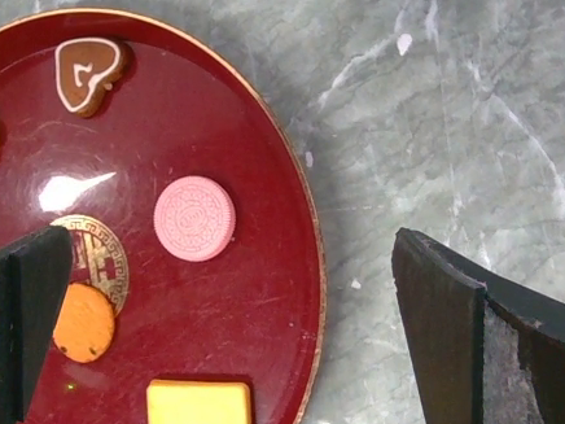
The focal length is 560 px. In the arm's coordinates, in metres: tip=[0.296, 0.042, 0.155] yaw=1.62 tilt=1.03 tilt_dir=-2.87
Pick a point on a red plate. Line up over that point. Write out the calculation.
Red plate: at (217, 317)
Where the gripper would land: (338, 240)
Error right in the picture ≈ -0.064 m
Error up in the picture ≈ -0.041 m
Picture right, in the arm's axes = (cos(yaw), sin(yaw)) = (cos(1.62), sin(1.62)) = (-0.049, 0.999)
Picture up, in the arm's axes = (-sin(yaw), cos(yaw)) = (-0.999, -0.049)
Move = error right · picture right + error up · picture up = -0.064 · (-0.049, 0.999) + (-0.041) · (-0.999, -0.049) = (0.044, -0.062) m
Goal = tip + move = (0.296, 0.042) + (0.044, -0.062) = (0.340, -0.020) m
Length of the move = √(0.044² + (-0.062)²) = 0.076 m
Lined up before the move (within 0.02 m)? 0.076 ≥ 0.02, so no
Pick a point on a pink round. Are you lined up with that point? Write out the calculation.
Pink round: at (195, 209)
Where the gripper would land: (338, 240)
Error right in the picture ≈ -0.073 m
Error up in the picture ≈ 0.016 m
Picture right, in the arm's axes = (cos(yaw), sin(yaw)) = (cos(1.62), sin(1.62)) = (-0.049, 0.999)
Picture up, in the arm's axes = (-sin(yaw), cos(yaw)) = (-0.999, -0.049)
Move = error right · picture right + error up · picture up = -0.073 · (-0.049, 0.999) + 0.016 · (-0.999, -0.049) = (-0.012, -0.074) m
Goal = tip + move = (0.296, 0.042) + (-0.012, -0.074) = (0.284, -0.032) m
Length of the move = √((-0.012)² + (-0.074)²) = 0.075 m
Lined up (within 0.02 m)? 0.075 ≥ 0.02, so no
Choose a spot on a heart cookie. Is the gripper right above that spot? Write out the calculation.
Heart cookie: at (91, 57)
Where the gripper would land: (338, 240)
Error right in the picture ≈ -0.138 m
Error up in the picture ≈ 0.104 m
Picture right, in the arm's axes = (cos(yaw), sin(yaw)) = (cos(1.62), sin(1.62)) = (-0.049, 0.999)
Picture up, in the arm's axes = (-sin(yaw), cos(yaw)) = (-0.999, -0.049)
Move = error right · picture right + error up · picture up = -0.138 · (-0.049, 0.999) + 0.104 · (-0.999, -0.049) = (-0.097, -0.143) m
Goal = tip + move = (0.296, 0.042) + (-0.097, -0.143) = (0.199, -0.101) m
Length of the move = √((-0.097)² + (-0.143)²) = 0.173 m
Lined up (within 0.02 m)? 0.173 ≥ 0.02, so no
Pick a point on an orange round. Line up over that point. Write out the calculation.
Orange round: at (83, 329)
Where the gripper would land: (338, 240)
Error right in the picture ≈ -0.141 m
Error up in the picture ≈ -0.050 m
Picture right, in the arm's axes = (cos(yaw), sin(yaw)) = (cos(1.62), sin(1.62)) = (-0.049, 0.999)
Picture up, in the arm's axes = (-sin(yaw), cos(yaw)) = (-0.999, -0.049)
Move = error right · picture right + error up · picture up = -0.141 · (-0.049, 0.999) + (-0.050) · (-0.999, -0.049) = (0.057, -0.138) m
Goal = tip + move = (0.296, 0.042) + (0.057, -0.138) = (0.353, -0.096) m
Length of the move = √(0.057² + (-0.138)²) = 0.149 m
Lined up before the move (within 0.02 m)? 0.149 ≥ 0.02, so no
